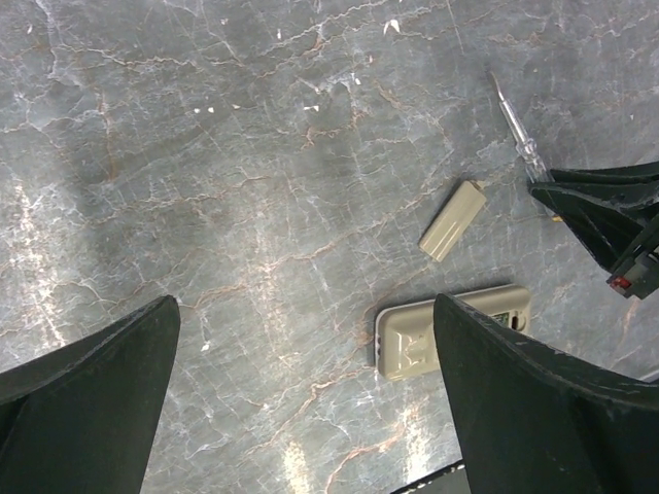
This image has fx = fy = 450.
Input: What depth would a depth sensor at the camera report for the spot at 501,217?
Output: 338 millimetres
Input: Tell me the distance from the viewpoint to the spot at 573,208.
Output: 315 millimetres
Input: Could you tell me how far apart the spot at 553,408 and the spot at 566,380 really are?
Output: 6 millimetres
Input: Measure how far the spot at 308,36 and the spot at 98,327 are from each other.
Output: 194 millimetres
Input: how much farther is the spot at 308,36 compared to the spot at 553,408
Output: 170 millimetres
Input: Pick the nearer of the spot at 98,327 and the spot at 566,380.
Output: the spot at 566,380
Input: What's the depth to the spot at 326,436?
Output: 305 millimetres
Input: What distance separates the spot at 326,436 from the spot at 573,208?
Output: 232 millimetres
